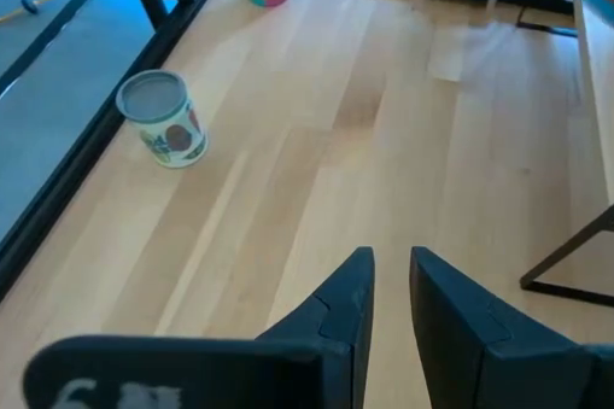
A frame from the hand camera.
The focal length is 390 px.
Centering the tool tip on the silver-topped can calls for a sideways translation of 20.7 cm left.
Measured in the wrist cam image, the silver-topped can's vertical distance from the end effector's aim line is 1.3 cm up.
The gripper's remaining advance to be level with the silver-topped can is 29.0 cm.
